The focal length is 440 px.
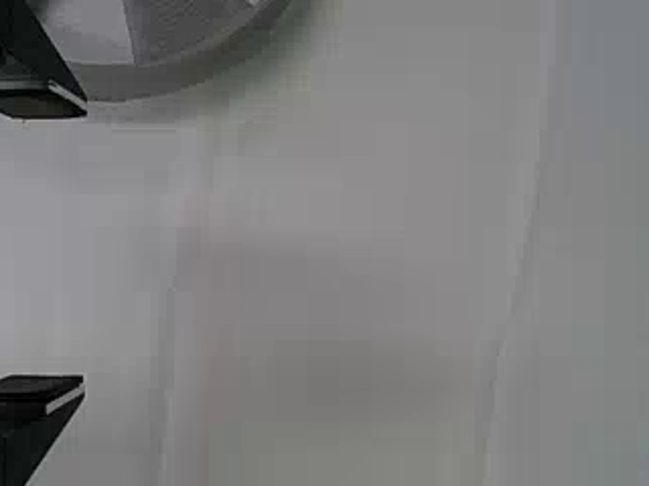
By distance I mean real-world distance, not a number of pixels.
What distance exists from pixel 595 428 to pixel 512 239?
207 mm

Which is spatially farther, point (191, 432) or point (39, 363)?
point (191, 432)

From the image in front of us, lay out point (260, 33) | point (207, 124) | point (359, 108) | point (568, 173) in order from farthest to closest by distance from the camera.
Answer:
point (568, 173), point (359, 108), point (207, 124), point (260, 33)

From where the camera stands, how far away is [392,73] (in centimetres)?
35.5

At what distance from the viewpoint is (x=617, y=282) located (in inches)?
17.21

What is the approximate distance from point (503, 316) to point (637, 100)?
0.804 feet

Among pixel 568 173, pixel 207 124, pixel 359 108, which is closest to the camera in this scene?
pixel 207 124

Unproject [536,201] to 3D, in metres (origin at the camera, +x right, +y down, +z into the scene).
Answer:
(0.185, -0.037, 0.402)

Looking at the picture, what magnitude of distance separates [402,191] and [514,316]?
15.3 cm

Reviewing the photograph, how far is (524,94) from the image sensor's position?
1.292 feet

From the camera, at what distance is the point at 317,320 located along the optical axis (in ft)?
1.126

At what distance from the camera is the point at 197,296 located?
1.028 ft

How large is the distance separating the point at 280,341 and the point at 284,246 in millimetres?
73

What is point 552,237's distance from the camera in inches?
16.12

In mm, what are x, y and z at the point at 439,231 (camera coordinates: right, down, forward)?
(93, -9, 373)

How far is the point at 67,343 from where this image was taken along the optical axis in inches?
11.27

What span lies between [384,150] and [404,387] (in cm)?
19.6

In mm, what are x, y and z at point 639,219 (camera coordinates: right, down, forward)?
(299, -22, 444)

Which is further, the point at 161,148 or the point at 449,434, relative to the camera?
the point at 449,434

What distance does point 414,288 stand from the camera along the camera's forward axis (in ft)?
1.207

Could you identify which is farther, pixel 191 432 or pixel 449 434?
pixel 449 434

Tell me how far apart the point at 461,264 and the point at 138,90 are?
11.08 inches

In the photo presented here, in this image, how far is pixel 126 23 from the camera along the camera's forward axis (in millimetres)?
284
